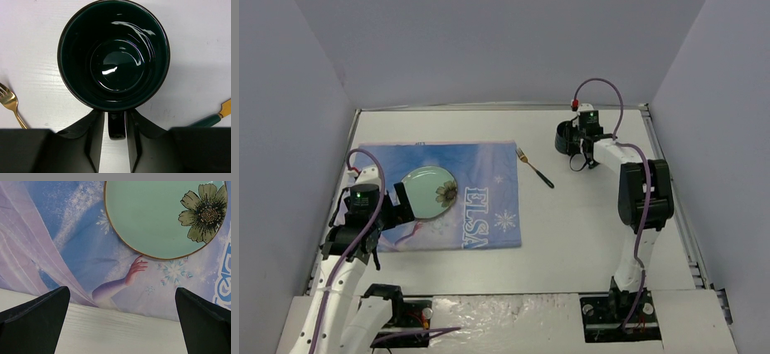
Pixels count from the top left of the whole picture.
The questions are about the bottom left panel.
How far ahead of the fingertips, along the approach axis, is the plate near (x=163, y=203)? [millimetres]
Close to 188 mm.

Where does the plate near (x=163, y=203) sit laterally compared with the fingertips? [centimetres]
6.0 cm right or so.

